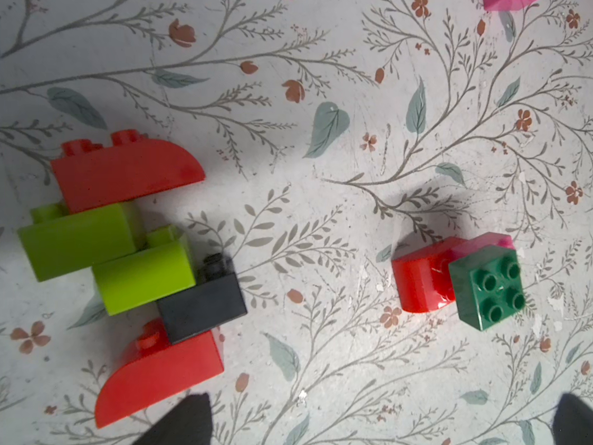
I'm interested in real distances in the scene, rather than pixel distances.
As the crow flies, the spot at pixel [0, 62] to the spot at pixel [304, 267] is 15 centimetres.
As the crow flies, the spot at pixel [543, 37] to the spot at pixel [312, 340] is 26 centimetres.
As the crow flies, the spot at pixel [7, 400] to the spot at pixel [462, 24] is 30 centimetres.
